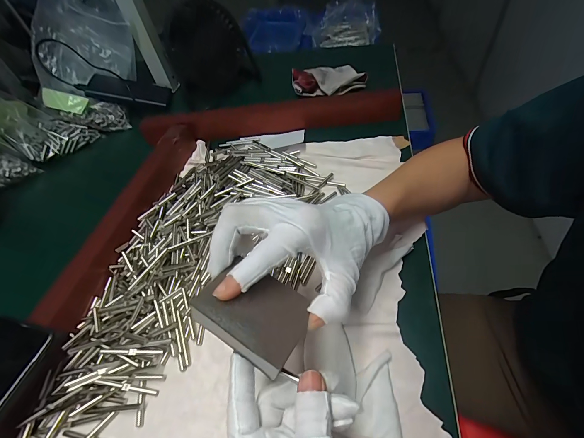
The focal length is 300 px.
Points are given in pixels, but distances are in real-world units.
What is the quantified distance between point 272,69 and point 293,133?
8.01 inches

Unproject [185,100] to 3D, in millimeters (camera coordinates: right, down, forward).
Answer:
(-193, -215, 555)

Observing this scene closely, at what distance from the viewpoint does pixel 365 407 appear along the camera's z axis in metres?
0.226

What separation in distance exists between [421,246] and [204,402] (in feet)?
0.826

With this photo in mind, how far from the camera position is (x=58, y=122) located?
51.2 cm

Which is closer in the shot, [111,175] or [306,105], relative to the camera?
[306,105]

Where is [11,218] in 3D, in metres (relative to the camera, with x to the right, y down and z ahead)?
(-0.414, -0.001, 0.462)

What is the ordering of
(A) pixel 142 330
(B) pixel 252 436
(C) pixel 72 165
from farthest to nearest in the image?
(C) pixel 72 165 → (A) pixel 142 330 → (B) pixel 252 436

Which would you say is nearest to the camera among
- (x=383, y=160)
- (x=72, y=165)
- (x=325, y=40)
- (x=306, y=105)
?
(x=383, y=160)

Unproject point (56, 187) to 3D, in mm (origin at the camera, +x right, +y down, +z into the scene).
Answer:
(-381, -50, 502)

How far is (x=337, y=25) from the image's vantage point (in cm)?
131.4

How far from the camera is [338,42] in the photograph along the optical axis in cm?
131.8

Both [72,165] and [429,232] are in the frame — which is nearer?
[429,232]

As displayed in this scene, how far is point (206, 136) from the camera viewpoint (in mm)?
481

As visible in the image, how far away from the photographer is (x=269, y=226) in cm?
20.1

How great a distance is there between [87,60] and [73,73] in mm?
34

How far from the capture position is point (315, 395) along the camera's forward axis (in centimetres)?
17.0

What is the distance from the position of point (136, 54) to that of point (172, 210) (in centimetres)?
35.6

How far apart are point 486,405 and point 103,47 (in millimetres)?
846

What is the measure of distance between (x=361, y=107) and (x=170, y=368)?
40.6cm

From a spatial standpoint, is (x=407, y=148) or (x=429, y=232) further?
(x=407, y=148)

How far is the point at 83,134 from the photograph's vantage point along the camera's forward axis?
51.7cm

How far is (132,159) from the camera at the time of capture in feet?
1.821
